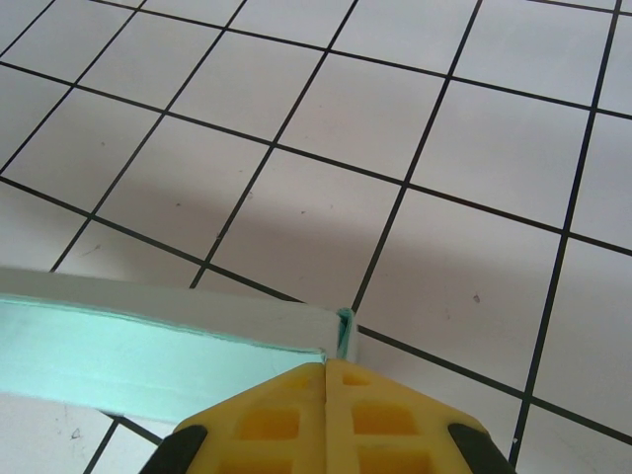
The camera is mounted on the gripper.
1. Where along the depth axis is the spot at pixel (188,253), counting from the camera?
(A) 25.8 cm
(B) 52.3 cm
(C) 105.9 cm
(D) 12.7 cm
(A) 25.8 cm
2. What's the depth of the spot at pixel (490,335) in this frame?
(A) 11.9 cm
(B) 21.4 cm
(B) 21.4 cm
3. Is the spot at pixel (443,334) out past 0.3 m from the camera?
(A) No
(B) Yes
(A) No
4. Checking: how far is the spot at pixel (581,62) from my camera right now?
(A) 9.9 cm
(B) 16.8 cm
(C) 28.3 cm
(C) 28.3 cm
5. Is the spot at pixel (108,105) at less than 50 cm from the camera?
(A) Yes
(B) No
(A) Yes
